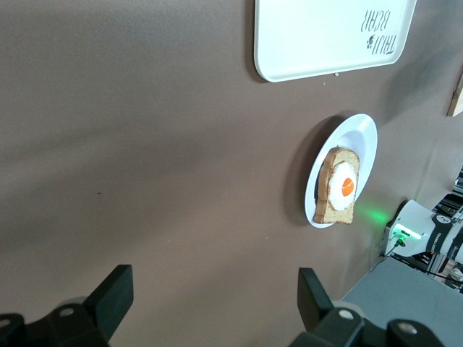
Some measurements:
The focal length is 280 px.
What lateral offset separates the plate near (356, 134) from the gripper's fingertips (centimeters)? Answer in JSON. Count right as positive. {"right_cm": 23.2}
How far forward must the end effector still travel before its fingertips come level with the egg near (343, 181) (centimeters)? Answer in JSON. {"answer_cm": 33.9}
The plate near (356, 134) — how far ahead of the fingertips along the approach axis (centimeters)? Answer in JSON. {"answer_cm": 35.4}
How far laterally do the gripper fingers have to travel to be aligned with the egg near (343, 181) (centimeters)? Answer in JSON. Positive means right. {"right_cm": 20.5}
